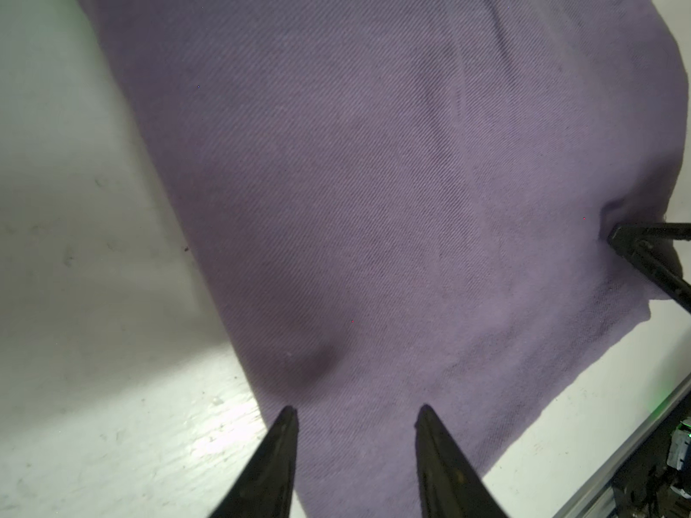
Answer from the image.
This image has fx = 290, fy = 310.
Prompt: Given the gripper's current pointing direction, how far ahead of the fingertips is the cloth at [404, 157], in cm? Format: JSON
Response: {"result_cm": 6.1}

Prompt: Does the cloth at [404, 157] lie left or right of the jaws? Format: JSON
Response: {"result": "right"}

